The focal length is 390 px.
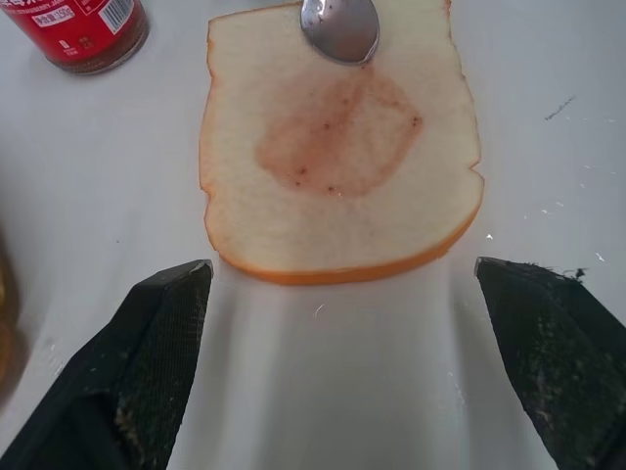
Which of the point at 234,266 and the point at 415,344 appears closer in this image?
the point at 415,344

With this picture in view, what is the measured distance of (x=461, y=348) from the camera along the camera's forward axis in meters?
0.119

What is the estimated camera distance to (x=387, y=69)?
0.150 m

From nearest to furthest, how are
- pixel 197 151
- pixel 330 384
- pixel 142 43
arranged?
pixel 330 384 → pixel 197 151 → pixel 142 43

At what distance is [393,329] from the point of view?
4.89 inches

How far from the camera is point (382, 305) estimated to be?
5.00 inches

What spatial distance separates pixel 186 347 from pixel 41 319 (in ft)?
0.337

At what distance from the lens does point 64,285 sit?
154 millimetres

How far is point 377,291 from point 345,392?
0.033m

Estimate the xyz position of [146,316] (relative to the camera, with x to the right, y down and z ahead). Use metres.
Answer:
(-0.029, 0.013, 0.068)

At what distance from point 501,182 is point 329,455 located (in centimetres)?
10.7

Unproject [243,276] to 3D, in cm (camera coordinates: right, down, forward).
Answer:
(-2.5, 1.3, 14.0)

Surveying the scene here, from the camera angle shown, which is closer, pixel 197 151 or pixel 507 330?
pixel 507 330

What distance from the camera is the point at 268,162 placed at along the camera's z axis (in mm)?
142

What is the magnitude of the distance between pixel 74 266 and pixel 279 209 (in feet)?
0.295

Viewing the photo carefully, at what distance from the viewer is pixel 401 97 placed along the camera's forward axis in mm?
144

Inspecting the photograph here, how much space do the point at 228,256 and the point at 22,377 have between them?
0.091 m

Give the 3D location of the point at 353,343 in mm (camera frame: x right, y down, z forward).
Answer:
(13, 33, 125)

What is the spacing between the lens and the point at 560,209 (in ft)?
0.427

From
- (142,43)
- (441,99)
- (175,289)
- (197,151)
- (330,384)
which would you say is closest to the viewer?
(175,289)

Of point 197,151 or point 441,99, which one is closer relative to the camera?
point 441,99

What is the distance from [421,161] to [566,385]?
8.7cm

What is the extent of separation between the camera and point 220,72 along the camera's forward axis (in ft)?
0.529
